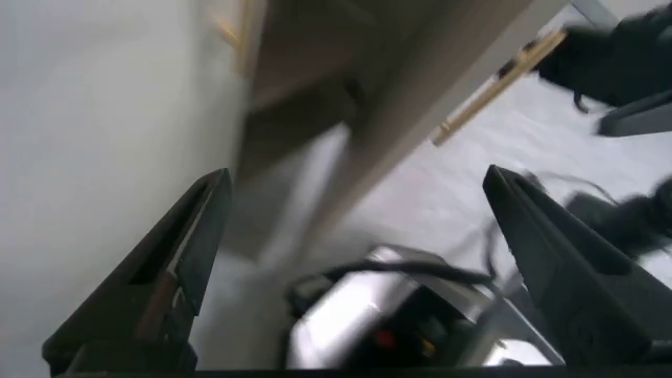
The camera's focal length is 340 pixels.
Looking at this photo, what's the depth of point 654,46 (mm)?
Somewhere near 260 millimeters.

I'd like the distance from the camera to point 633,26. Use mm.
Its depth is about 270 millimeters.

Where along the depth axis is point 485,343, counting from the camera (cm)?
49.8 centimeters or so.

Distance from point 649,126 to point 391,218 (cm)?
I get 77.4 centimeters.

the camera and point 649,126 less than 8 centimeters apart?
no

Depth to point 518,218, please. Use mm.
It's about 101 millimeters away.

